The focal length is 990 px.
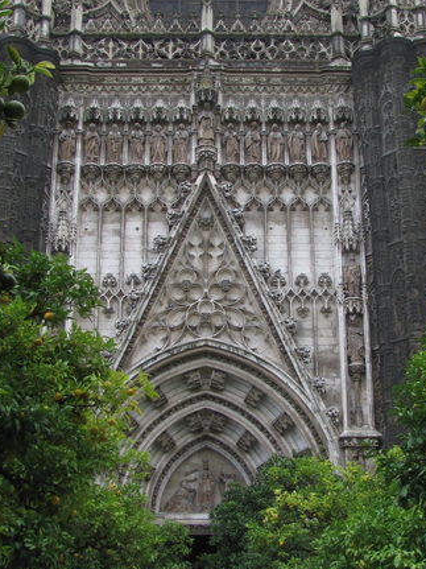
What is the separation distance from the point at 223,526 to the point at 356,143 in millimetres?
11514

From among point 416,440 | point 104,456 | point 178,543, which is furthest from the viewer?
point 178,543

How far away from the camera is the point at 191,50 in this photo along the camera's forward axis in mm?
29388

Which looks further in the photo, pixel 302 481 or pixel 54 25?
pixel 54 25

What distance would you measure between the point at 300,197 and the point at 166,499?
8.97 m

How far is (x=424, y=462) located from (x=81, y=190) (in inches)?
774

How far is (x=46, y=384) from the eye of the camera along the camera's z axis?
974 centimetres

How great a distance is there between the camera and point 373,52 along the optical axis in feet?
90.0

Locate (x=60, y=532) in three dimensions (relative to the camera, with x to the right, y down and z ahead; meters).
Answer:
(-1.82, 2.95, 11.89)

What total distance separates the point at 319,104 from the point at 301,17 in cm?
387

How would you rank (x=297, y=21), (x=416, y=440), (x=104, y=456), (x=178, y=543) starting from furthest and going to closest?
(x=297, y=21) → (x=178, y=543) → (x=104, y=456) → (x=416, y=440)

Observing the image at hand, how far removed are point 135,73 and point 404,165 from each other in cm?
861

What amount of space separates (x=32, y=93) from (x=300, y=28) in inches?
338

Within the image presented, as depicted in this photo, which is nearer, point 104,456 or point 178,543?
point 104,456

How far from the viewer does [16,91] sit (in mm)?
4242

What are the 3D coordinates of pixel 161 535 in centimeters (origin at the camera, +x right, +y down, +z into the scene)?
(-102, 497, 1975)

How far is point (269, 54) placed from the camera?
29392 mm

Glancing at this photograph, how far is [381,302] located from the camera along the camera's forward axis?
25.1m

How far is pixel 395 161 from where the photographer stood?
1018 inches

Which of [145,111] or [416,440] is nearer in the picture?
[416,440]

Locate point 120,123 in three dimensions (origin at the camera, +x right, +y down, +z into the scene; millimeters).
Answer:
(-2648, -4623, 28499)

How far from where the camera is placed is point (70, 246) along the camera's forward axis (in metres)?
26.8

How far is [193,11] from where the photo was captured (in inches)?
1261
